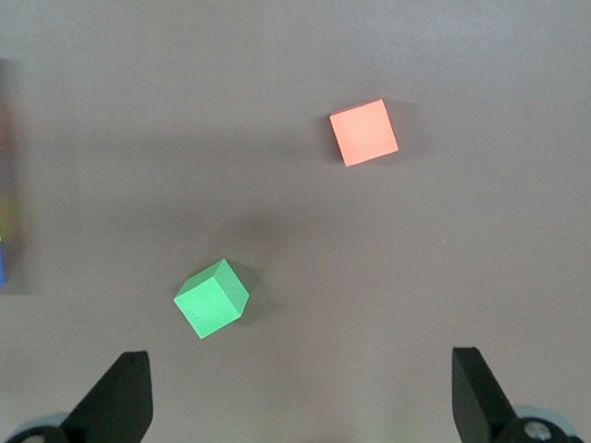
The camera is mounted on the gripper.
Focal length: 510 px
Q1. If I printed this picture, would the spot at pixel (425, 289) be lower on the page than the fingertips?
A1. No.

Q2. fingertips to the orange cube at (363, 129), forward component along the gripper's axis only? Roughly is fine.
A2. Approximately 16 inches.

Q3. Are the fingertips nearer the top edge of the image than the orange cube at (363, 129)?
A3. No.

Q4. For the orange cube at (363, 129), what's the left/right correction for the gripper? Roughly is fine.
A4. Roughly 2 inches right.

